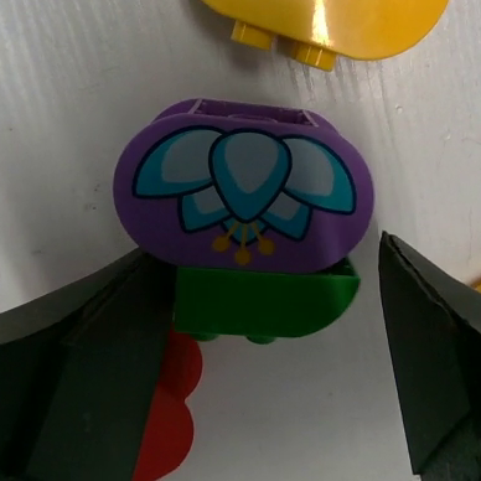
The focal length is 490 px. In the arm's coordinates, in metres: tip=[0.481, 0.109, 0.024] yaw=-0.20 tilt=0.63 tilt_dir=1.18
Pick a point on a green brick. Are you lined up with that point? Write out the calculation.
Green brick: pixel (262, 305)
Where the gripper would land if lowered straight down: (278, 244)
Gap right in the picture ≈ -0.008 m
Gap up in the picture ≈ -0.003 m
Picture right, in the arm's axes = (cos(yaw), sin(yaw)) = (cos(-0.20), sin(-0.20)) = (0.980, -0.199)
Picture up, in the arm's axes = (-sin(yaw), cos(yaw)) = (0.199, 0.980)
Move = gap right · picture right + gap up · picture up = -0.008 · (0.980, -0.199) + (-0.003) · (0.199, 0.980) = (-0.008, -0.001) m
Goal = tip + move = (0.481, 0.109) + (-0.008, -0.001) = (0.473, 0.108) m
Length of the move = √((-0.008)² + (-0.001)²) = 0.008 m
Lined up (within 0.02 m)? 0.008 < 0.02, so yes
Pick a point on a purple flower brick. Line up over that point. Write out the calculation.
Purple flower brick: pixel (243, 184)
Where the gripper would land if lowered straight down: (278, 244)
Gap right in the picture ≈ -0.012 m
Gap up in the picture ≈ 0.028 m
Picture right, in the arm's axes = (cos(yaw), sin(yaw)) = (cos(-0.20), sin(-0.20)) = (0.980, -0.199)
Picture up, in the arm's axes = (-sin(yaw), cos(yaw)) = (0.199, 0.980)
Move = gap right · picture right + gap up · picture up = -0.012 · (0.980, -0.199) + 0.028 · (0.199, 0.980) = (-0.006, 0.030) m
Goal = tip + move = (0.481, 0.109) + (-0.006, 0.030) = (0.475, 0.139) m
Length of the move = √((-0.006)² + 0.030²) = 0.031 m
Lined up before moving (within 0.02 m)? 0.031 ≥ 0.02, so no
